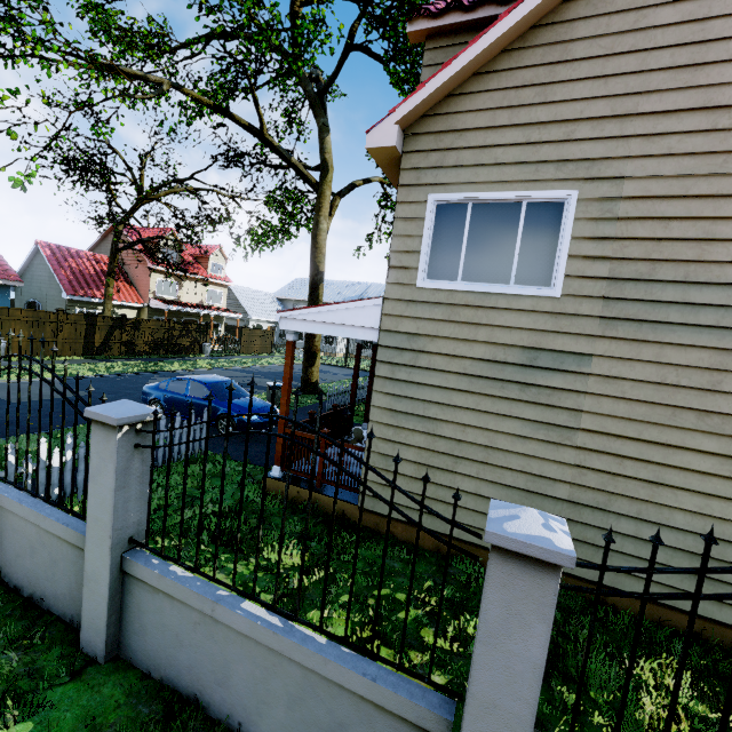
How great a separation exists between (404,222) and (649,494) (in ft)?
16.4

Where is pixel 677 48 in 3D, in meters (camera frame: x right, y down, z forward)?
(3.71, -3.78, 4.36)

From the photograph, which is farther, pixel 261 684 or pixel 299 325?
pixel 299 325

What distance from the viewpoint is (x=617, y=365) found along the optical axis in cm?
472

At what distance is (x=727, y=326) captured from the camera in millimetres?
4285

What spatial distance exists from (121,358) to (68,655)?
74.0 ft

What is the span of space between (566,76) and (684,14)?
4.17 feet

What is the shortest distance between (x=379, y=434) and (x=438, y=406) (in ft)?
3.59

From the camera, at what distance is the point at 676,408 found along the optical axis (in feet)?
14.8

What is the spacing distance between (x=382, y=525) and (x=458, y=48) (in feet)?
25.3

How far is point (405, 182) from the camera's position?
18.6 feet

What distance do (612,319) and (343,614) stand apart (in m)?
4.93

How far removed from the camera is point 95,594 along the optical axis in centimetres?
333

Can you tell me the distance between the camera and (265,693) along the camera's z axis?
279cm

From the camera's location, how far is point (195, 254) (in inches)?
1300

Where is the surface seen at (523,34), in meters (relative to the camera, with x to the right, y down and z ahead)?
(2.14, -4.50, 4.97)

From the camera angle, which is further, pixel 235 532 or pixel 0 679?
pixel 235 532

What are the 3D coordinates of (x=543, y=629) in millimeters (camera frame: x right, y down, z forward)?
(929, 1377, 1912)

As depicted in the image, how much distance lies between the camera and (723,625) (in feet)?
14.5

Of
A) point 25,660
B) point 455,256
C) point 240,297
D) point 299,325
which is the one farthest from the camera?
point 240,297

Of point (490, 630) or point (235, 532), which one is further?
point (235, 532)

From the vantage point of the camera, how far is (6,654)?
3336 mm

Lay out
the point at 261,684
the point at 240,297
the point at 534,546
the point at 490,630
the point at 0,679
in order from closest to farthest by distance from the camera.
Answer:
the point at 534,546 → the point at 490,630 → the point at 261,684 → the point at 0,679 → the point at 240,297
